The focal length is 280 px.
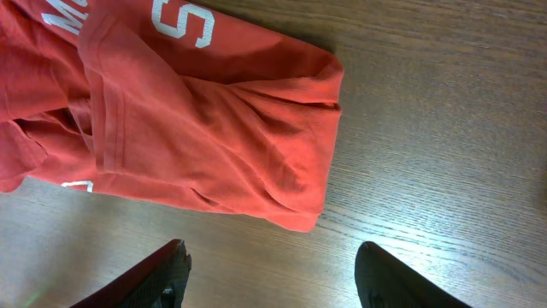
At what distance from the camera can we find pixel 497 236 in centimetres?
24.1

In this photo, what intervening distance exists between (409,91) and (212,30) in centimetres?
15.8

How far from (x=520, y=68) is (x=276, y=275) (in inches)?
11.05

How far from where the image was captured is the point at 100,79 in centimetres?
20.7

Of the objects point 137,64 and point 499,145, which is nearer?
point 137,64

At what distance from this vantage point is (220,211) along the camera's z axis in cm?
26.8

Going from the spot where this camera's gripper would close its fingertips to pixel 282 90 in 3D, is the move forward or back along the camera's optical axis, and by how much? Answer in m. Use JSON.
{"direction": "forward", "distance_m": 0.095}

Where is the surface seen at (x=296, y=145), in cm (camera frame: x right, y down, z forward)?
(1.8, -0.6, 19.8)

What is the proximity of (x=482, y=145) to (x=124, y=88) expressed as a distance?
0.278 m

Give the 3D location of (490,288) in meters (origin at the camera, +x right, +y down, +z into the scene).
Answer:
(0.209, 0.129, 0.262)

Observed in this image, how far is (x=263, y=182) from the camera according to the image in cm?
21.3

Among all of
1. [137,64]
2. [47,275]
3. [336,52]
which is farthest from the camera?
[47,275]

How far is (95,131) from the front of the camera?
0.230 meters

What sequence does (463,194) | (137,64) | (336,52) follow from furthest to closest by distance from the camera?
(463,194) > (336,52) > (137,64)

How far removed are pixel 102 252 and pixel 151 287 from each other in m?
0.343

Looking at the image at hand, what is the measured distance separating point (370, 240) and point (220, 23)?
23.3 centimetres

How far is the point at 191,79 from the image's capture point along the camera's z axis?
201 millimetres

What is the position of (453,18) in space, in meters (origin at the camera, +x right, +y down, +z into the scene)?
(0.127, -0.093, 0.191)

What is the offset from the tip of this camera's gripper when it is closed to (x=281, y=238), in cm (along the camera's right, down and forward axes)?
(1.1, 5.3, 19.0)

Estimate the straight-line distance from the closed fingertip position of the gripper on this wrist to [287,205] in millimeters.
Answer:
124

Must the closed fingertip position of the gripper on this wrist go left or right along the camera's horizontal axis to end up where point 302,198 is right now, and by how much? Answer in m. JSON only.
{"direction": "right", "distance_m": 0.024}

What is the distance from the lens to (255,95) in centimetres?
19.4

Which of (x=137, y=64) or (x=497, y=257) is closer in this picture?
(x=137, y=64)

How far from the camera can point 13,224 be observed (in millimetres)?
356

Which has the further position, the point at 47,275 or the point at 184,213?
the point at 47,275

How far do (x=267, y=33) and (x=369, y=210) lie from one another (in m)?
0.177

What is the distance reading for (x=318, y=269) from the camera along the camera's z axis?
0.956 feet
